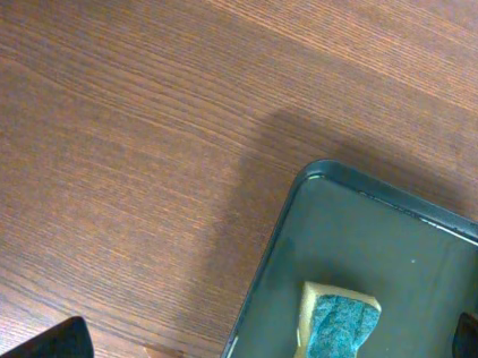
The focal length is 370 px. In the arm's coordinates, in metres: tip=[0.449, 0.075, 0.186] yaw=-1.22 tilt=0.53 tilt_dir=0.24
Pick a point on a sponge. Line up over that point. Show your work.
Sponge: at (340, 312)
Going straight down, the gripper lands at: (258, 265)
Gap right in the picture ≈ 0.058 m
Gap up in the picture ≈ -0.031 m
Picture right, in the arm's axes = (cos(yaw), sin(yaw)) = (cos(-1.22), sin(-1.22)) = (0.344, -0.939)
Picture up, in the arm's axes = (-sin(yaw), cos(yaw)) = (0.939, 0.344)
Move = gap right × picture right + gap up × picture up = 0.058 × (0.344, -0.939) + (-0.031) × (0.939, 0.344) = (-0.009, -0.065) m
Target = tip + move = (0.449, 0.075) + (-0.009, -0.065) = (0.440, 0.010) m
Distance to move = √((-0.009)² + (-0.065)²) = 0.066 m
Lined up before moving (within 0.02 m)? 0.066 ≥ 0.02, so no
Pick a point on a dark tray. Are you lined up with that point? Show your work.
Dark tray: at (366, 239)
Going straight down, the gripper lands at: (258, 265)
Gap right in the picture ≈ 0.086 m
Gap up in the picture ≈ 0.020 m
Picture right, in the arm's axes = (cos(yaw), sin(yaw)) = (cos(-1.22), sin(-1.22)) = (0.344, -0.939)
Picture up, in the arm's axes = (-sin(yaw), cos(yaw)) = (0.939, 0.344)
Move = gap right × picture right + gap up × picture up = 0.086 × (0.344, -0.939) + 0.020 × (0.939, 0.344) = (0.048, -0.074) m
Target = tip + move = (0.449, 0.075) + (0.048, -0.074) = (0.497, 0.001) m
Distance to move = √(0.048² + (-0.074)²) = 0.088 m
Lined up (within 0.02 m)? 0.088 ≥ 0.02, so no
